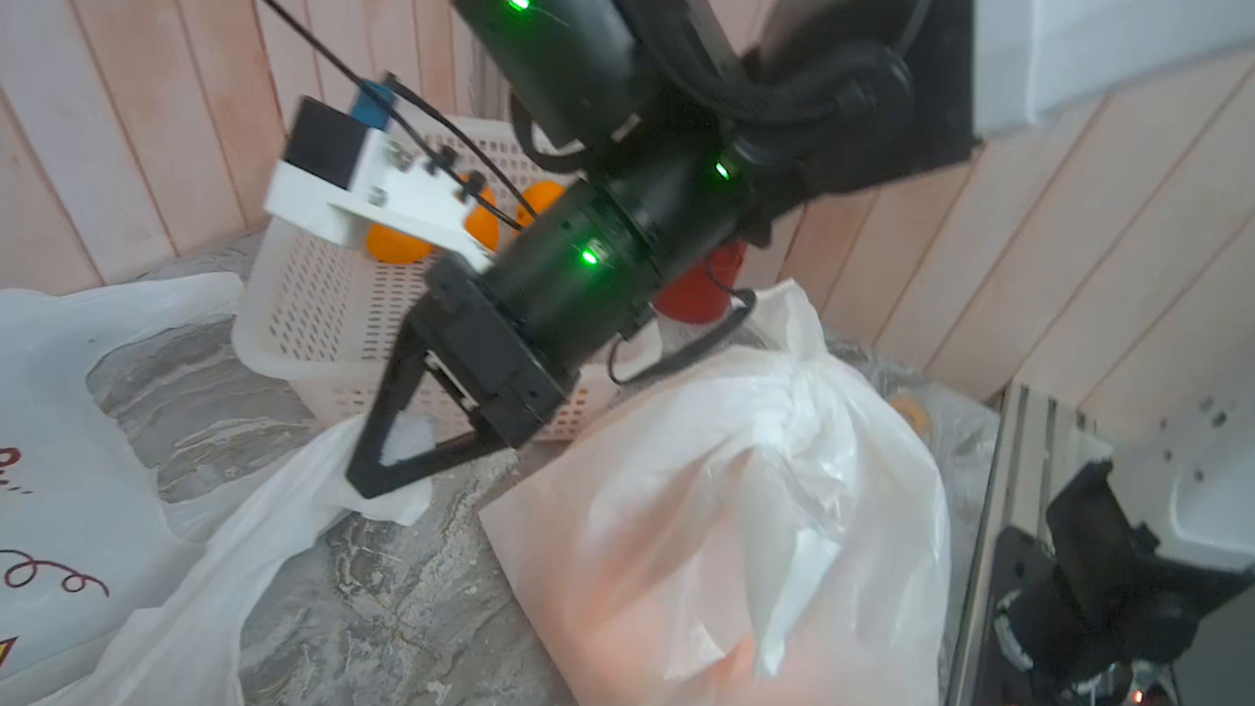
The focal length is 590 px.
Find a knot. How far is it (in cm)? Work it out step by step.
Location: (793, 383)
Edge pixels: (793, 494), (834, 359)
Apparent span = √((834 − 793)² + (494 − 359)²) = 141 px
True span ≈ 7.3 cm
Distance from the camera = focal length × true span ÷ apparent span = 590 × 7.3 ÷ 141 = 30.5 cm
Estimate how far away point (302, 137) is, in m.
0.226
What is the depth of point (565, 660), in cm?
32.6
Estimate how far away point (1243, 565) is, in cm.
31.0
